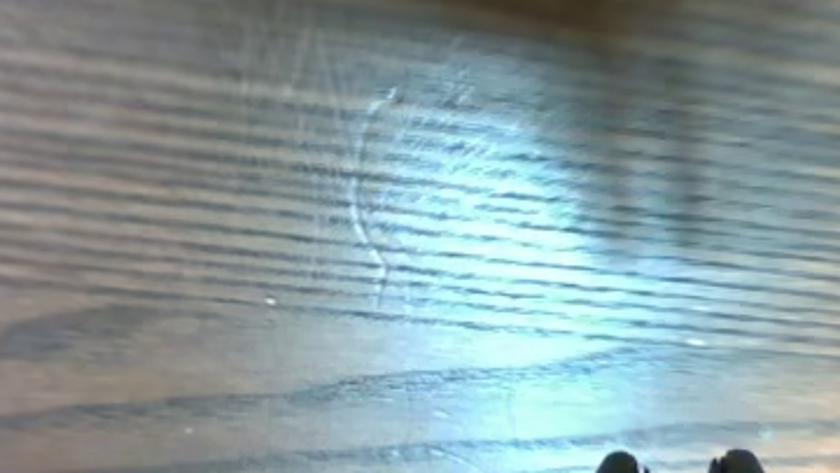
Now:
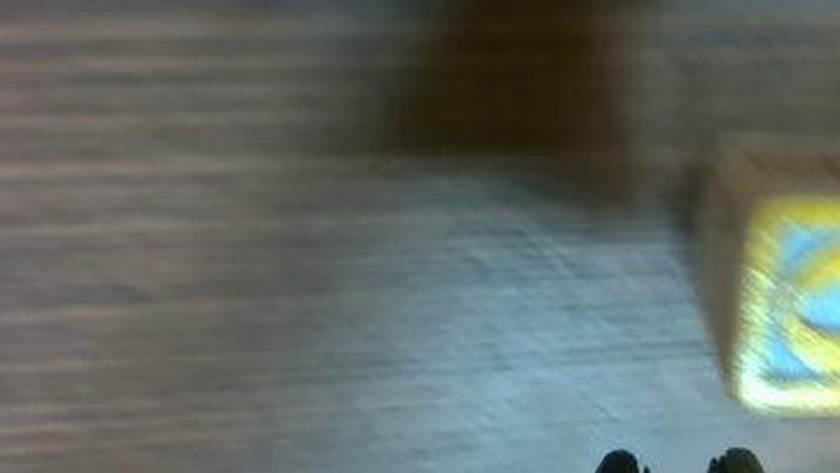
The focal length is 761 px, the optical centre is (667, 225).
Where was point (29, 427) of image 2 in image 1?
[264, 220]
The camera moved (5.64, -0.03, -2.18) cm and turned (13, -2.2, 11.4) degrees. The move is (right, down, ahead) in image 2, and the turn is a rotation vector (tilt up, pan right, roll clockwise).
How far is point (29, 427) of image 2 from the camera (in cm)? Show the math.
Match in image 1: (264, 220)
Lens distortion: too large to triangulate
Depth by eye: about 12.2 cm
